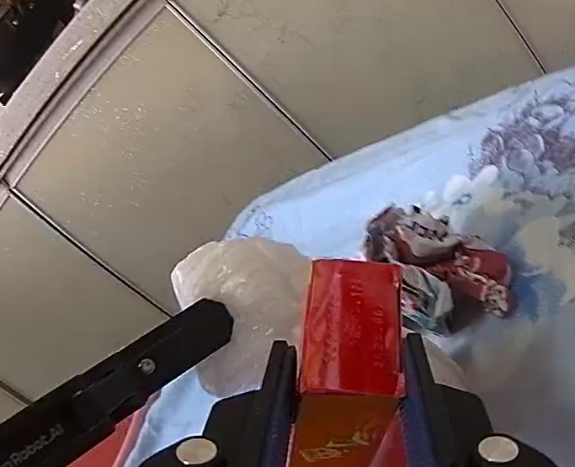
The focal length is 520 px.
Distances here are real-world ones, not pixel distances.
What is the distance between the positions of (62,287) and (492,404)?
2.690ft

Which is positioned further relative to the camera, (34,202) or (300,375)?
(34,202)

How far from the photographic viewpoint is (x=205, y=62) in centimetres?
74.0

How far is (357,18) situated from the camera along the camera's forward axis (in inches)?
29.22

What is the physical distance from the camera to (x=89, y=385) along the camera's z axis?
136mm

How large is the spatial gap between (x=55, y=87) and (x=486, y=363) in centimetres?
71.5

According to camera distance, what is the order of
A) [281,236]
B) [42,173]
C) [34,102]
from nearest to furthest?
[281,236], [34,102], [42,173]

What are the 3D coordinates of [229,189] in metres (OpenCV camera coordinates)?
(-0.094, -0.070, 0.832)

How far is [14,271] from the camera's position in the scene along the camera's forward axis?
82.8 centimetres

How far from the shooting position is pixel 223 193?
83.2 cm

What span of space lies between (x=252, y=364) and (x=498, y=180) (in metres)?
0.181

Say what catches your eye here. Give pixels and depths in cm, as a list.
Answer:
- red medicine box [352, 338]: 12.3 cm
- crumpled wrapper [444, 265]: 22.2 cm

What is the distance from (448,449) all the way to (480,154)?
24.2 cm

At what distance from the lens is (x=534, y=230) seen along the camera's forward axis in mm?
234

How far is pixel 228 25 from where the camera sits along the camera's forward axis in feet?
2.368

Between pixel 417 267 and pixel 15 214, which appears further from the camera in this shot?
pixel 15 214

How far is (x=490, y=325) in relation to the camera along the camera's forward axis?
22.1 cm

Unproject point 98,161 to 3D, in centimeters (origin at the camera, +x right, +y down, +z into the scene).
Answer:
(-30.1, -11.0, 77.8)
